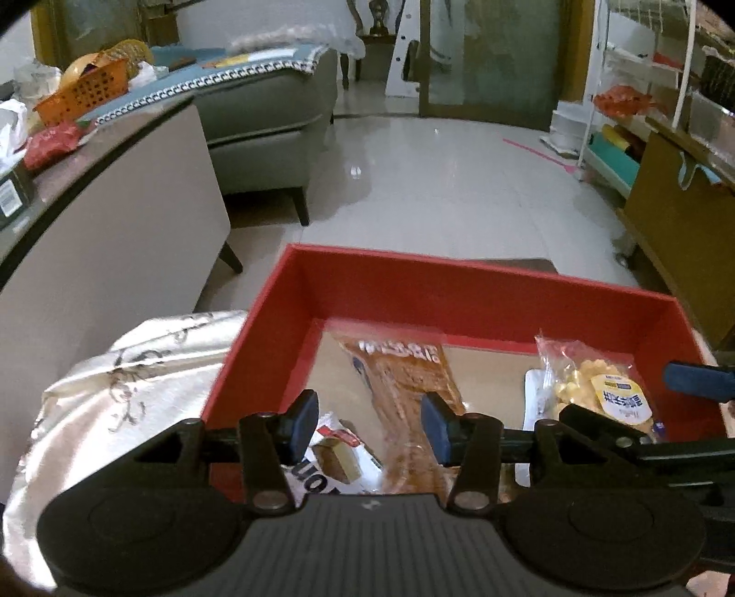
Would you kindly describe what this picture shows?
A black gripper is held over a container of packaged items in a home, with a sofa, a shiny floor and storage shelves in the background.
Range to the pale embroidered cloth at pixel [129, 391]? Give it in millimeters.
The camera is 208 mm from the pale embroidered cloth at pixel [129, 391].
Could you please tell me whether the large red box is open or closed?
The red box is open at the top.
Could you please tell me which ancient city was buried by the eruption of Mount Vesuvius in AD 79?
The Roman city of Pompeii was buried by that eruption.
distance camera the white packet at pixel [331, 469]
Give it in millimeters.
The white packet at pixel [331, 469] sits about 163 mm away.
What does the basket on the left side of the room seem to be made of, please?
Orange plastic
